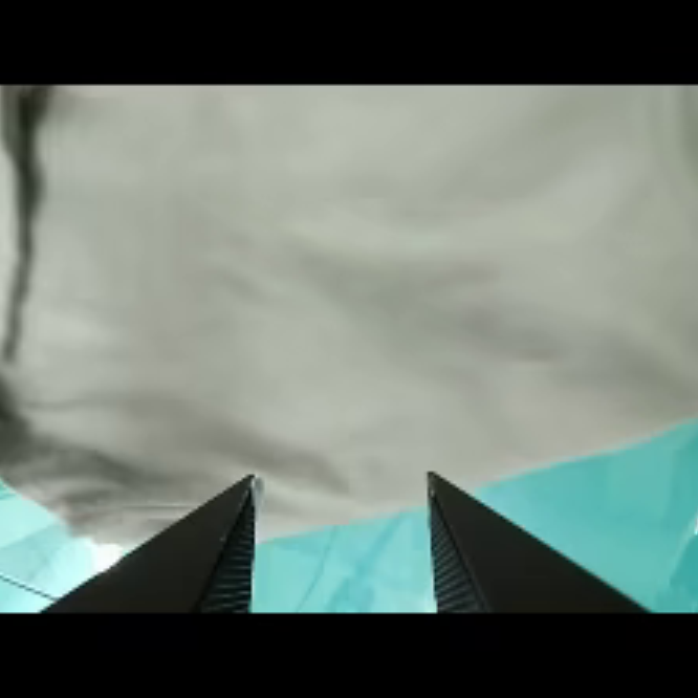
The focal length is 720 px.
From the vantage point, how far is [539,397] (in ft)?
0.923

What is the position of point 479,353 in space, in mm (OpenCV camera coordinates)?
(51, 2, 287)

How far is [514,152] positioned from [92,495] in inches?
12.44

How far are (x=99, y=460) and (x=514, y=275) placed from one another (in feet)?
0.888

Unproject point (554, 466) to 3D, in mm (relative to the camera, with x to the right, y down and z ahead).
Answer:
(81, 47, 288)

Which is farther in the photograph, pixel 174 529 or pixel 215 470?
pixel 215 470

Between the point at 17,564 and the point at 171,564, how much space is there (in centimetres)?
45.3

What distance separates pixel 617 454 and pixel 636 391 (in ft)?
0.087

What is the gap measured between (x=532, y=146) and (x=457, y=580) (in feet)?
0.554

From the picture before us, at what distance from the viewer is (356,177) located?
0.946ft

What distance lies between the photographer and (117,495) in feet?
1.374

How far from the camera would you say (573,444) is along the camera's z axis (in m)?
0.281

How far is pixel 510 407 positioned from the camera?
28.8 centimetres

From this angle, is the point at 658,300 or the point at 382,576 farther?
the point at 382,576

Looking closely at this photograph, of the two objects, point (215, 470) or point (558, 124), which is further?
point (215, 470)

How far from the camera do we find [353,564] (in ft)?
1.154

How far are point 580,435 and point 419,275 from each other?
8.7 centimetres

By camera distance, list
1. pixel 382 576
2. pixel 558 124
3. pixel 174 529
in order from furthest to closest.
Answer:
1. pixel 382 576
2. pixel 558 124
3. pixel 174 529

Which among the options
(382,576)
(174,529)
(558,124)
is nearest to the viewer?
(174,529)

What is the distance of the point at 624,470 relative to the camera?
0.275 metres

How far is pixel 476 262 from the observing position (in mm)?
277

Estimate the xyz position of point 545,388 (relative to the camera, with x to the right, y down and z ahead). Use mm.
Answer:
(75, 15, 279)

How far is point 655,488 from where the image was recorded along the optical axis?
273 millimetres
